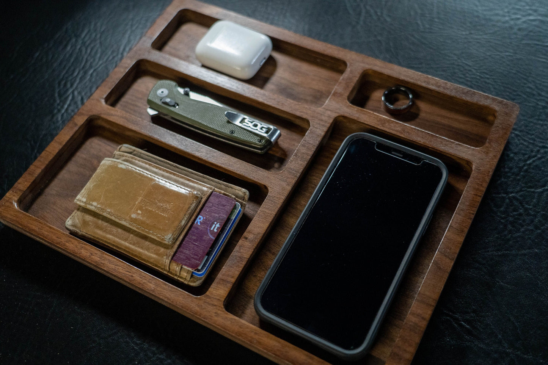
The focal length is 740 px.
If I'm looking through this camera, how far away is the folding pocket knife (millimetres)? Digits only.
Answer: 510
If I'm looking through this camera, how far away is the black smartphone (millimetres)? Digits only.
Answer: 458
If I'm looking through this camera, how far away is the white earbud case (millimetres)? Digits only.
Answer: 535
